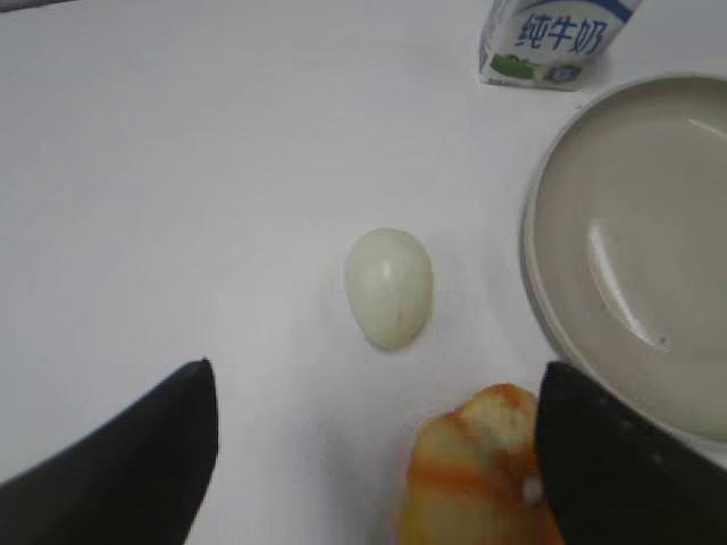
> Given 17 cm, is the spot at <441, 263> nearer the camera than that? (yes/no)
No.
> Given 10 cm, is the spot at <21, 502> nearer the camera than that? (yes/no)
Yes.
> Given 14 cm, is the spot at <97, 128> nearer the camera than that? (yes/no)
No.
